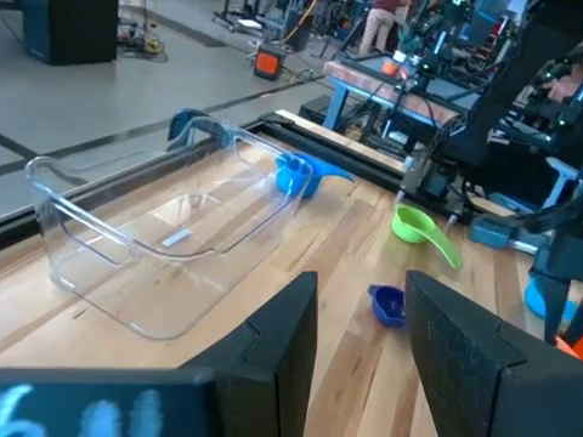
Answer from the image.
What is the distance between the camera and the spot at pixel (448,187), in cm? 72.1 cm
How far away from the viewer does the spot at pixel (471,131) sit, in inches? 24.3 in
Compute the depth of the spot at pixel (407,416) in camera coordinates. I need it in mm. 346 mm
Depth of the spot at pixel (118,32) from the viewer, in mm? 3846 mm
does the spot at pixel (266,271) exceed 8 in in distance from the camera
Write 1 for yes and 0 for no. 1
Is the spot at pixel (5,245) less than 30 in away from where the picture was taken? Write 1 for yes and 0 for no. 1
